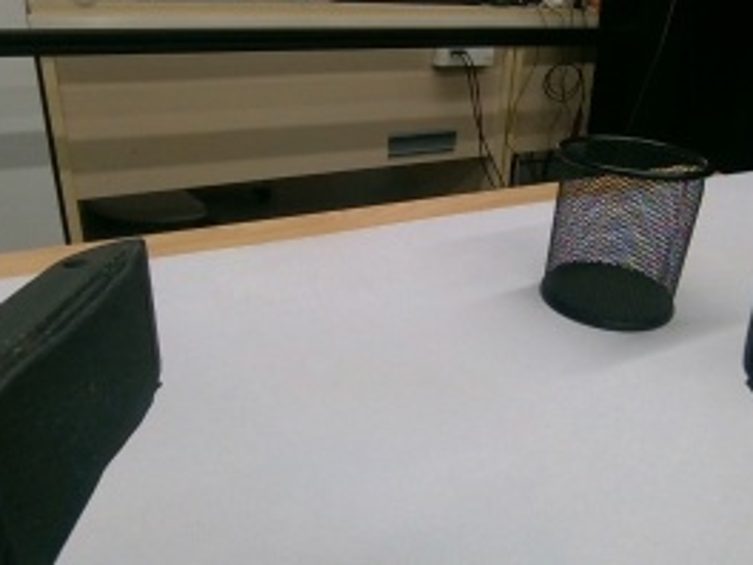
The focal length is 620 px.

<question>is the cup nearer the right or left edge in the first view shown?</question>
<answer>Right.</answer>
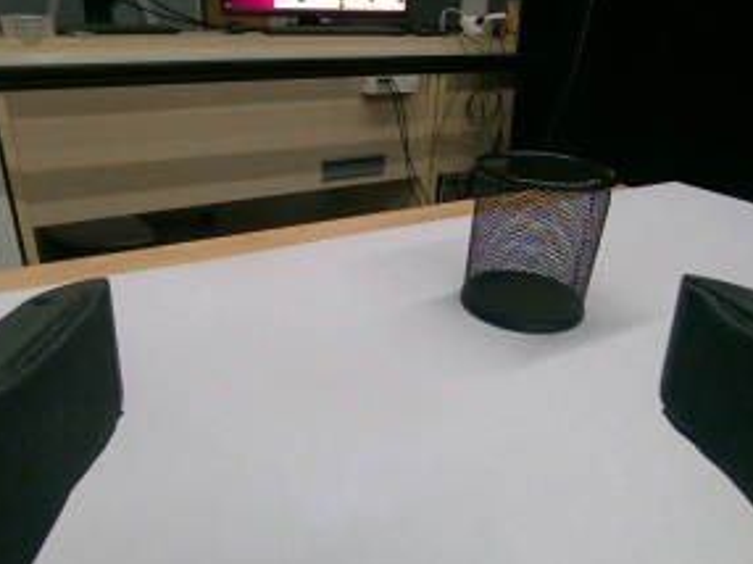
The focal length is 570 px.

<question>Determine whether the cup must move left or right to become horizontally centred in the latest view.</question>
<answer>Left.</answer>
